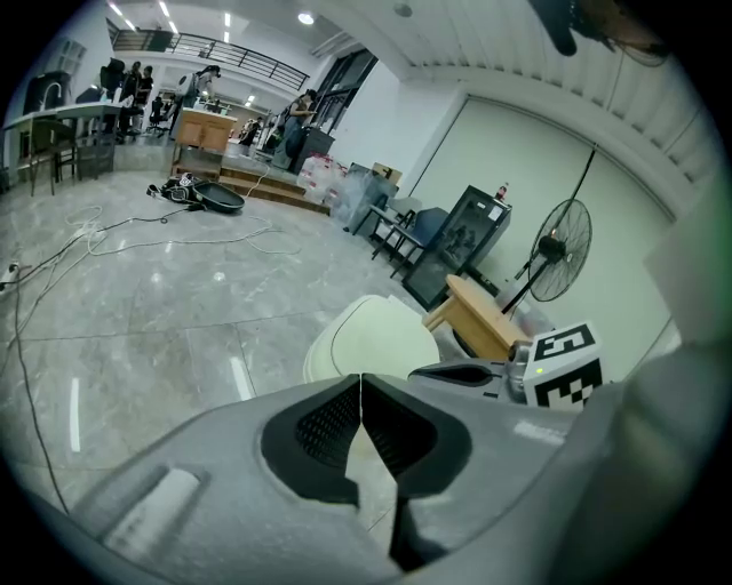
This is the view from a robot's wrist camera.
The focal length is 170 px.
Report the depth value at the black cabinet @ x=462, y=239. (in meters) Approx. 1.212 m
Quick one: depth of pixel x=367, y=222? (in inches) Approx. 86.9 in
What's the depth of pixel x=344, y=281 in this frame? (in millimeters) Approx. 1185 mm
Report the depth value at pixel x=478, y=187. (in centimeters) Approx. 164.1 cm
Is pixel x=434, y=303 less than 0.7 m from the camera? No
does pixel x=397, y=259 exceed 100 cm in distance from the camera Yes
